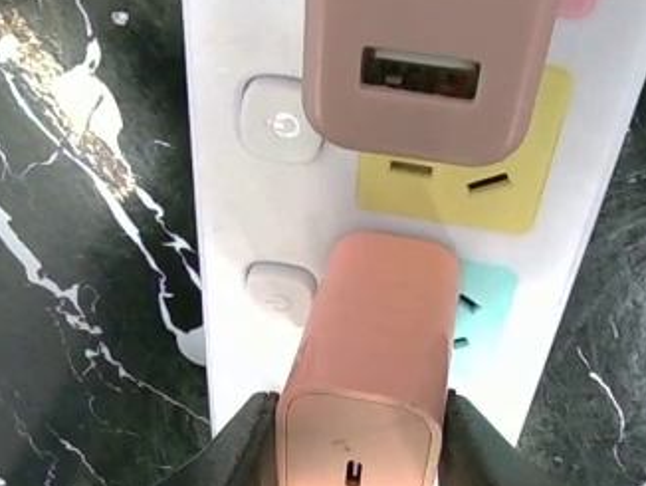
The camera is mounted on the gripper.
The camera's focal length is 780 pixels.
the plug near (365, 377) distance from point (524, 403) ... 0.066 m
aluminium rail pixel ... not in view
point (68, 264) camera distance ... 0.217 m
